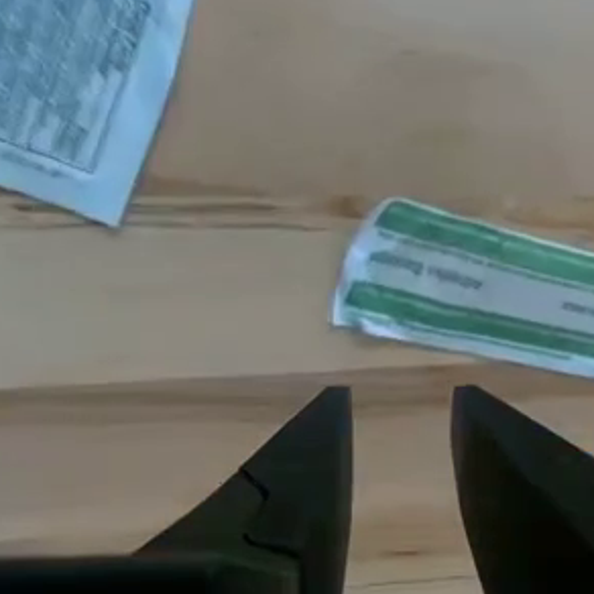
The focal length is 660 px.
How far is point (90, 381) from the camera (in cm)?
14.8
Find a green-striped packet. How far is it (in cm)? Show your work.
Pixel: (505, 287)
Edges: (486, 357), (521, 232)
Size in pixels = sqrt((521 - 486)^2 + (357 - 232)^2) = 130 px
Real size: about 3.3 cm
Distance from the camera = focal length * real size / size in pixels = 660 * 3.3 / 130 = 16.8 cm
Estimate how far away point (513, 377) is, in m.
0.173
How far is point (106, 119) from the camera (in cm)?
12.5
